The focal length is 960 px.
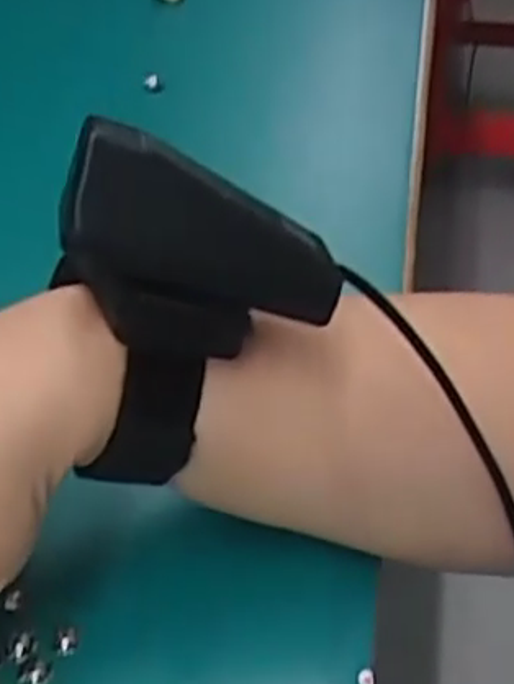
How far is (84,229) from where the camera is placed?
22.9 centimetres

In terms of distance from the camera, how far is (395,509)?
284 mm

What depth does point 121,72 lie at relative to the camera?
4.220ft

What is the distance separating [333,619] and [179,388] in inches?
3.75

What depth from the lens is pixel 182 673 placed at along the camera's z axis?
284 mm

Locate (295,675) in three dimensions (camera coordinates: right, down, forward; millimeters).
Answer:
(12, 102, 282)

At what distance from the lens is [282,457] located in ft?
0.885

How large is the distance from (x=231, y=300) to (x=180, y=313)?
0.013 meters

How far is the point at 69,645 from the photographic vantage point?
0.291m

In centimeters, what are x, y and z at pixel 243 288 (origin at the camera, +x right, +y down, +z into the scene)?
(-0.3, -1.2, 24.1)

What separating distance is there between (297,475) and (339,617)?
0.180 feet

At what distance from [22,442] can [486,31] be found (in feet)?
5.740

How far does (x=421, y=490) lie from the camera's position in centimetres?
28.2

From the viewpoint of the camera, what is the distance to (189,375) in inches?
9.89

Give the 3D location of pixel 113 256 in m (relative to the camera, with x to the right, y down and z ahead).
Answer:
(-0.033, -0.019, 0.232)

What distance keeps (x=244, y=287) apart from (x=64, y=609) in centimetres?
12.9

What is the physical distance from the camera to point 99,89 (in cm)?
124.5
